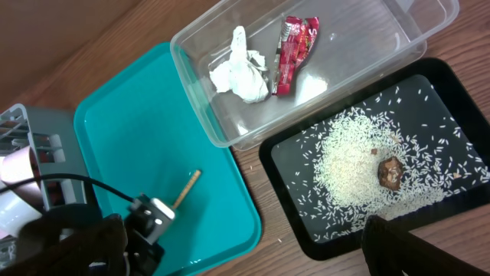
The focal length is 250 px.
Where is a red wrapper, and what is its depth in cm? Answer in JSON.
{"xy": [300, 29], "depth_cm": 37.9}
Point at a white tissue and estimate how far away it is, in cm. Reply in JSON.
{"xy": [235, 76], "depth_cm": 39.4}
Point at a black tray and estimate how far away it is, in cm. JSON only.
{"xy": [429, 71], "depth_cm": 33.4}
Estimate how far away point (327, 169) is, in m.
0.376
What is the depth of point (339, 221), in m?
0.366
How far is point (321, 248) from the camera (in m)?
0.370
